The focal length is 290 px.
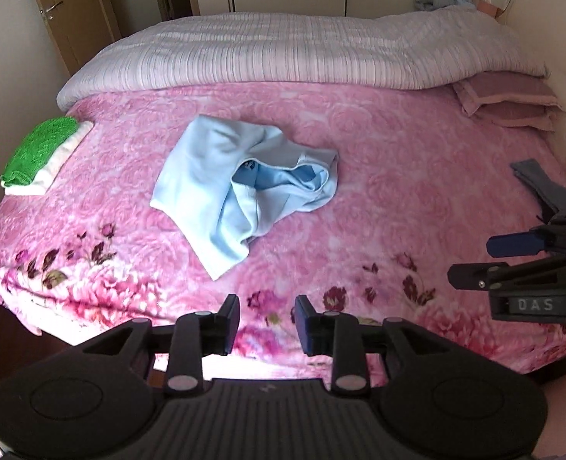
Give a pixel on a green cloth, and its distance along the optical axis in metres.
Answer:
[38, 151], 0.620 metres

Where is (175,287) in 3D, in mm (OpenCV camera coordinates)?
(-189, 100, 479)

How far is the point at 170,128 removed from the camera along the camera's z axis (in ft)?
2.44

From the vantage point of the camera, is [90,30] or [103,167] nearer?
[103,167]

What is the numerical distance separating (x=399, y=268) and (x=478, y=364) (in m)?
0.46

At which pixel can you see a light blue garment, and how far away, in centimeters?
(242, 186), 45.4 centimeters

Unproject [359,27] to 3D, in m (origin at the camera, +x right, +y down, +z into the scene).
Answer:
(0.326, -0.833, 0.952)

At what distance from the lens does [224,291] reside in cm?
47.1

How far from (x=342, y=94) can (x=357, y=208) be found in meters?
0.45

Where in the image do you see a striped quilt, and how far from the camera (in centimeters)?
[292,51], 79.9 centimeters

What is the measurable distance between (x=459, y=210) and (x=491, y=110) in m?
0.53

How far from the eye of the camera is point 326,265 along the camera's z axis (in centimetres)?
49.9

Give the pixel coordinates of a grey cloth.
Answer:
(539, 186)

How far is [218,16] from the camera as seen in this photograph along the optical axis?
971 mm

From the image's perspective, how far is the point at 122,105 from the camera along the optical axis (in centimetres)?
84.1

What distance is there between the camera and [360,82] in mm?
822

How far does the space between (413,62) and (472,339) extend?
0.86 m

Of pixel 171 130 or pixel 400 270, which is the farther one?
pixel 171 130

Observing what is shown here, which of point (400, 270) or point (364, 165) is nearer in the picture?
point (400, 270)

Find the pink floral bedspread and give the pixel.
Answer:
(408, 186)

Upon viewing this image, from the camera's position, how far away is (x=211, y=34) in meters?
0.85

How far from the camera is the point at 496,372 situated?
5.5 centimetres
